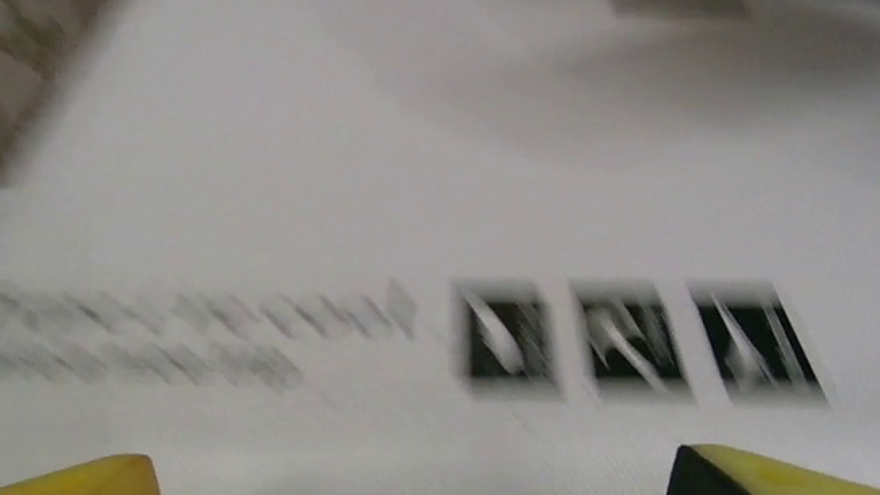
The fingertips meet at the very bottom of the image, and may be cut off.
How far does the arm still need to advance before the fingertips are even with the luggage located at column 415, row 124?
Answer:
Approx. 11.7 cm
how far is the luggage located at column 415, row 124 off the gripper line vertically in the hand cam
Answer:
2.4 cm up
